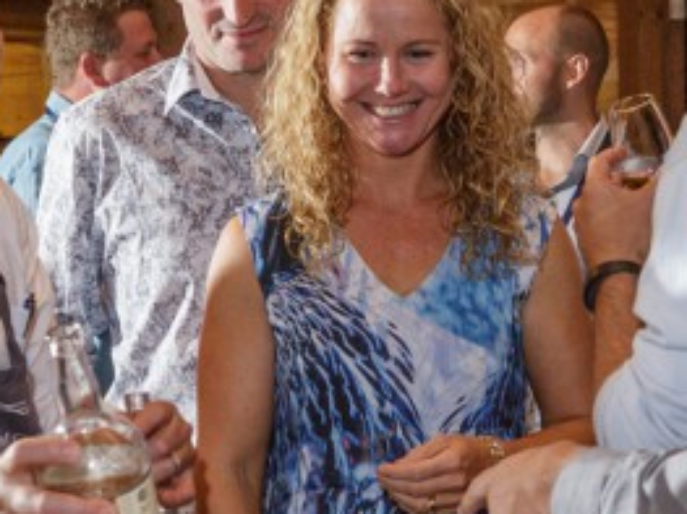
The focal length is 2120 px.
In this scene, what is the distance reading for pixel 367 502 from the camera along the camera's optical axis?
280 cm

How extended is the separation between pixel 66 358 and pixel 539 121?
3721 millimetres

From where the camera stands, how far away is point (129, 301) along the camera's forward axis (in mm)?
3602

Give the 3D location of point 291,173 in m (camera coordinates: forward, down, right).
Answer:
(2.98, -0.12, -0.07)

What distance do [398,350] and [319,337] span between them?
11 cm

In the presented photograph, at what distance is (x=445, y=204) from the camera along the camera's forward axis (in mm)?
3001

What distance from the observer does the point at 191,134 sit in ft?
11.9

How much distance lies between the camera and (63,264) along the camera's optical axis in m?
3.71

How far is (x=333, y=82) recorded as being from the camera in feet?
9.83

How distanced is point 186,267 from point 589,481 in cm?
154

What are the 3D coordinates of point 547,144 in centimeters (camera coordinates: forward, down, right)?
(584, -31, 56)

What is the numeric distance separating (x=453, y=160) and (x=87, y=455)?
1.03m

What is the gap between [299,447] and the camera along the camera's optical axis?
283 centimetres

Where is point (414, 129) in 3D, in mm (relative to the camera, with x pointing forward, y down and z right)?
(2986, -180, 99)

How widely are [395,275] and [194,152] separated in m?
0.81

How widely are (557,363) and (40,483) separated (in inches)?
39.5

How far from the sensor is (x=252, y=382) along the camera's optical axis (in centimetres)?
283

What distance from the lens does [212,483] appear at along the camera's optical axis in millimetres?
2841
